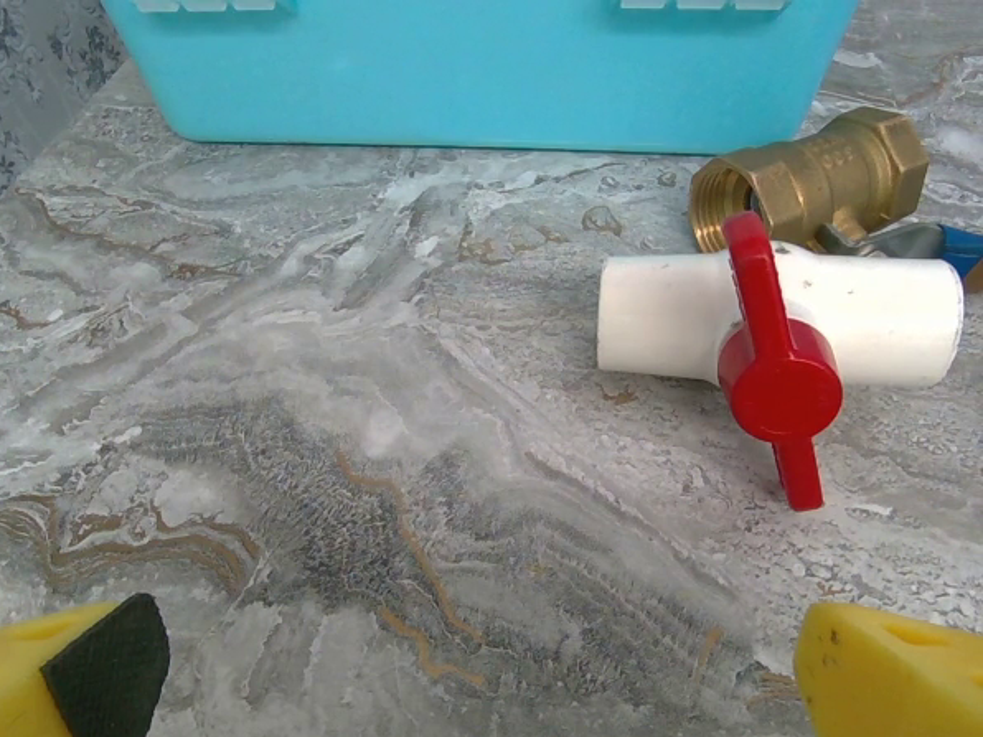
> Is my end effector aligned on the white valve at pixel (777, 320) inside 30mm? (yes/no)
no
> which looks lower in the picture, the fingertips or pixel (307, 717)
pixel (307, 717)
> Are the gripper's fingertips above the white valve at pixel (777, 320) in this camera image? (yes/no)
no
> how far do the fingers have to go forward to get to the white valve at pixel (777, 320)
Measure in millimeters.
52
